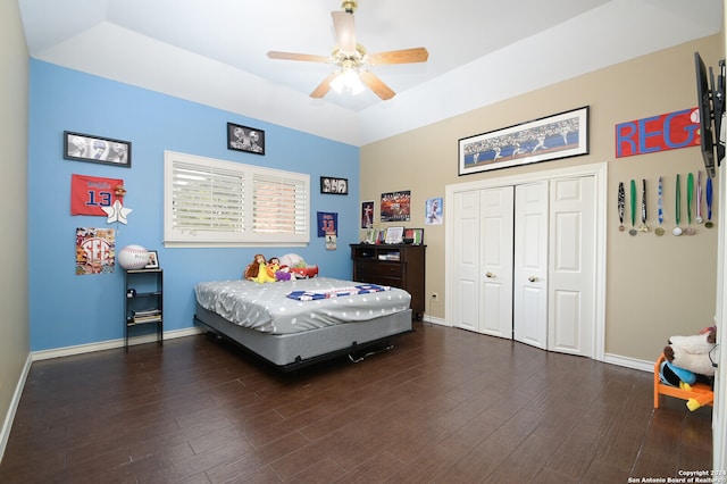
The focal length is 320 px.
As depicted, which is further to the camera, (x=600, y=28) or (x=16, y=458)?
(x=600, y=28)

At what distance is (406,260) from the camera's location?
15.5ft

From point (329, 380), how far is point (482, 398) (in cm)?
129

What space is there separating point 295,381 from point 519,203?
3274 millimetres

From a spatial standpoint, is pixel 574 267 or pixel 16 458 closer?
pixel 16 458

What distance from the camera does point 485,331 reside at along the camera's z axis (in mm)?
4320

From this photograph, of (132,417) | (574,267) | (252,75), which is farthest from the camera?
(252,75)

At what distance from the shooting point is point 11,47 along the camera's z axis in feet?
7.29

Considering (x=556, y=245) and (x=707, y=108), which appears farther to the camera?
(x=556, y=245)

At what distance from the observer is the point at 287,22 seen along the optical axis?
124 inches

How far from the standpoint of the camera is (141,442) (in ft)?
6.34

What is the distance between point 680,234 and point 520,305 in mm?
1656

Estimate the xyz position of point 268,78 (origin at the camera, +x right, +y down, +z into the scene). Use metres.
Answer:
(-1.28, -2.19, 4.30)

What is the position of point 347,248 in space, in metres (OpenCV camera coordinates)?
(-0.30, 0.12, 5.91)

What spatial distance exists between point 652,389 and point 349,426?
8.47 ft

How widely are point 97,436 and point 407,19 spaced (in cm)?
410

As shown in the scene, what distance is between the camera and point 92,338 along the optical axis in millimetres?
3514

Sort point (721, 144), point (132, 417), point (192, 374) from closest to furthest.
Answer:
point (721, 144), point (132, 417), point (192, 374)

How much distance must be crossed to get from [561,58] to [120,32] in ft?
15.2

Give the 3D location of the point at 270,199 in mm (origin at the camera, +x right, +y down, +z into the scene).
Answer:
(-1424, -655, 4910)

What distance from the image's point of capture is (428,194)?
16.3ft

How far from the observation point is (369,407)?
2.39m

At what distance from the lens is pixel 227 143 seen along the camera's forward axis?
447 cm
